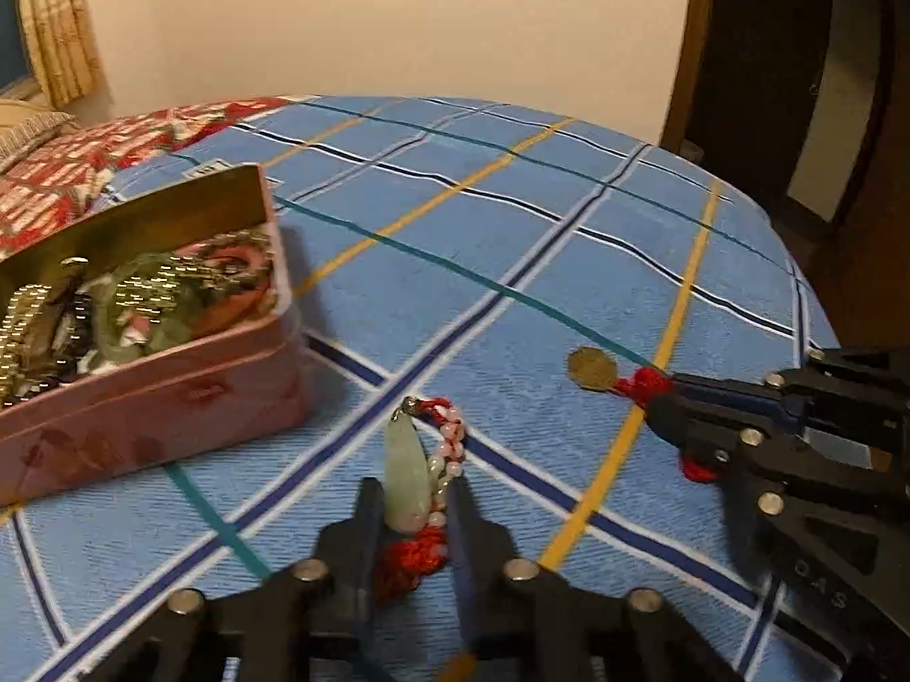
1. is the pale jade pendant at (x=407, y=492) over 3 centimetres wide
no
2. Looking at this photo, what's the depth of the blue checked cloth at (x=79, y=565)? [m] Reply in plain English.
The estimated depth of the blue checked cloth at (x=79, y=565) from the camera is 0.099 metres.
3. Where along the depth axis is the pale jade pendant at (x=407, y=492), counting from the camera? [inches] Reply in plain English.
From the viewpoint of this photo, the pale jade pendant at (x=407, y=492) is 4.8 inches away.
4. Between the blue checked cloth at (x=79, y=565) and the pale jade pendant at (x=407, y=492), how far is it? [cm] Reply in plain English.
Measured in 3D, the distance from the pale jade pendant at (x=407, y=492) to the blue checked cloth at (x=79, y=565) is 12.2 centimetres.
